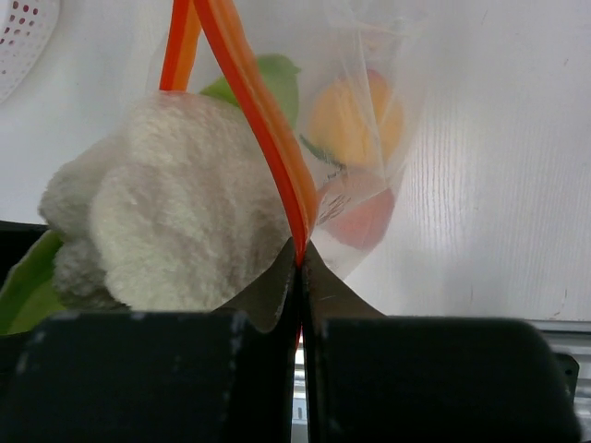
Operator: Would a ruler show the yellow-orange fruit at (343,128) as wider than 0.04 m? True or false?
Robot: true
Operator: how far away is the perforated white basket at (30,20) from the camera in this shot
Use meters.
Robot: 0.336
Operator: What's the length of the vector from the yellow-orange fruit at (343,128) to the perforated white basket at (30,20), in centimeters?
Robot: 30.3
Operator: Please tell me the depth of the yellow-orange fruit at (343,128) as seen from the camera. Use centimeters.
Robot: 35.6
